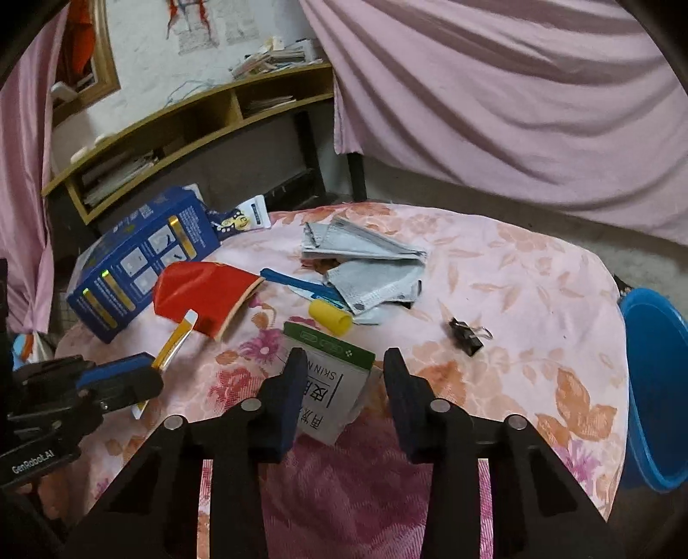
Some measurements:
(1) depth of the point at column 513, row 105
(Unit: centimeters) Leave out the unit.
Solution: 55.1
